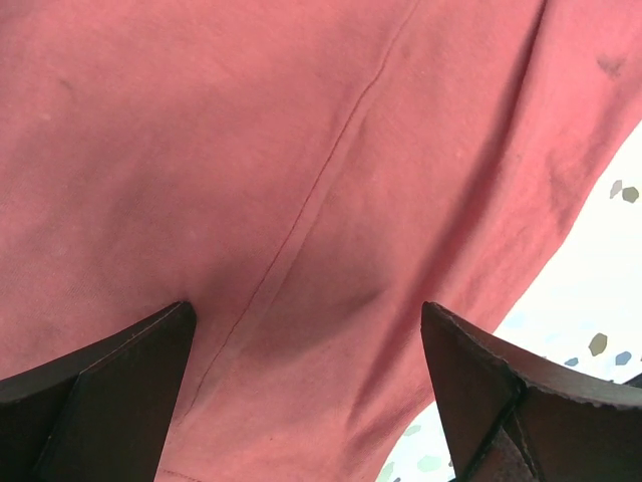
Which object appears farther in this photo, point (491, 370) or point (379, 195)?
point (379, 195)

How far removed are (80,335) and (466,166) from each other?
164mm

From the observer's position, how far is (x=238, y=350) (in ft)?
0.53

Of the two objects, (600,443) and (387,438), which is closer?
(600,443)

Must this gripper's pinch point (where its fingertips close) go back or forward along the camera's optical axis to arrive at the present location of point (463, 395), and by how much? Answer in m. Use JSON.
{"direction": "back", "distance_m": 0.045}

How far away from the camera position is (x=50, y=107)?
0.377 ft

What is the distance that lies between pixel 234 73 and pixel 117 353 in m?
0.09

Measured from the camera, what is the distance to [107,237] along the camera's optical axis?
13.3 centimetres

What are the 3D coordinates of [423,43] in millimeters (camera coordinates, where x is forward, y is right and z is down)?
(141, 35, -73)

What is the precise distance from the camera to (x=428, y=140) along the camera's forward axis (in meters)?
0.15

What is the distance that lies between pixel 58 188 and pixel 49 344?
0.06m

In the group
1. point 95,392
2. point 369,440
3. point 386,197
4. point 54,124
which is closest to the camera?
point 95,392

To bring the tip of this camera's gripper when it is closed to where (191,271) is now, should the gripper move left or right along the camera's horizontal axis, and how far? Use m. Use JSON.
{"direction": "left", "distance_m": 0.042}

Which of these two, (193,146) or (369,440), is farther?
(369,440)

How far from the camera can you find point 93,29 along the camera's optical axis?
4.38 inches

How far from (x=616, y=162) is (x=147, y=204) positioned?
21.3cm

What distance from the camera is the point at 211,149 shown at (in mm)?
132

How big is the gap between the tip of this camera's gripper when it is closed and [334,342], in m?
0.03

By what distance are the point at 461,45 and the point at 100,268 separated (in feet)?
0.50

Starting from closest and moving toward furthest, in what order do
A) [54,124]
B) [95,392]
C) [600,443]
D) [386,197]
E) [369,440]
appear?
[600,443] < [95,392] < [54,124] < [386,197] < [369,440]

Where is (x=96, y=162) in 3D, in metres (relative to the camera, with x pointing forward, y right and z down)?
(0.124, -0.074, -0.026)

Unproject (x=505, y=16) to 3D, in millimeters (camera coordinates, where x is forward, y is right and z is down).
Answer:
(145, 67, -85)

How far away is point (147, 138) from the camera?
0.412 ft

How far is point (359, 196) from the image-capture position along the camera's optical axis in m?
0.15

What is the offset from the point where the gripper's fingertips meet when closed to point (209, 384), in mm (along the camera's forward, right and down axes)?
(13, -41, 34)

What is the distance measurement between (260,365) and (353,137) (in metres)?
0.10

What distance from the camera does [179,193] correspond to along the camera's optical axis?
0.440ft
